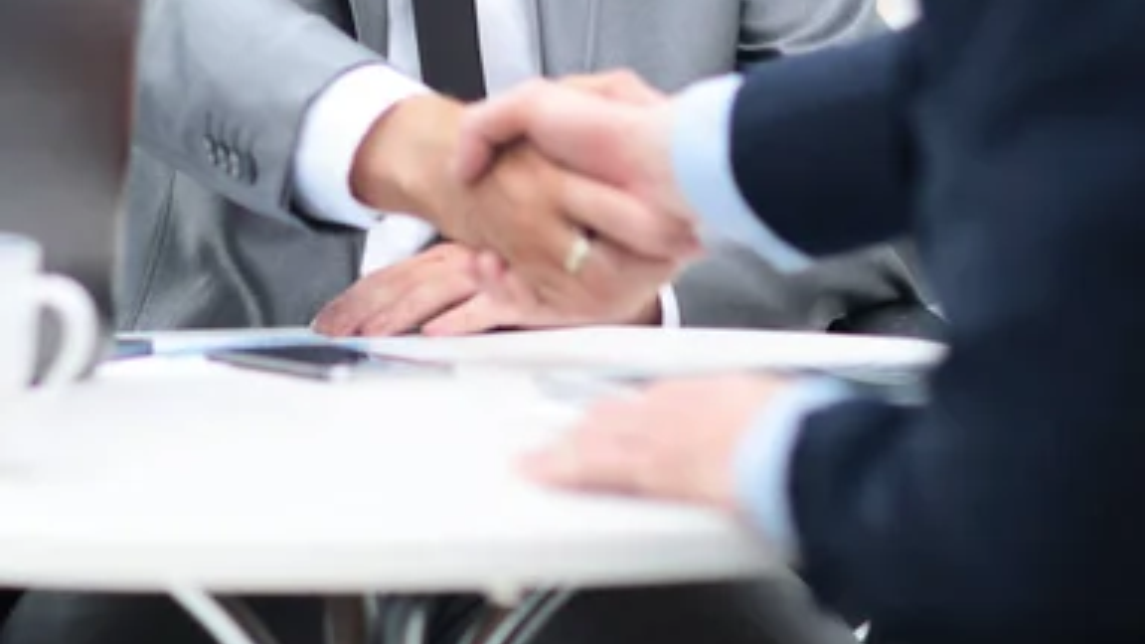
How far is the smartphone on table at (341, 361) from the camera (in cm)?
214.1
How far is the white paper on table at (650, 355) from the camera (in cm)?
217.5
